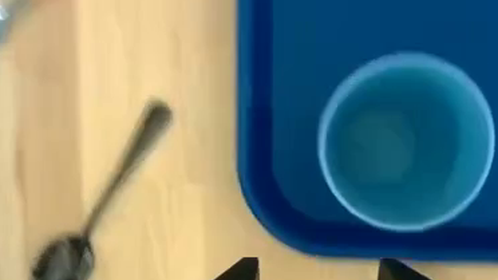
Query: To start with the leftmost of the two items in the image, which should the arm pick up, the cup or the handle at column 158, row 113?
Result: the handle
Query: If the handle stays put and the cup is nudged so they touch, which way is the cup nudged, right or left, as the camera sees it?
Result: left
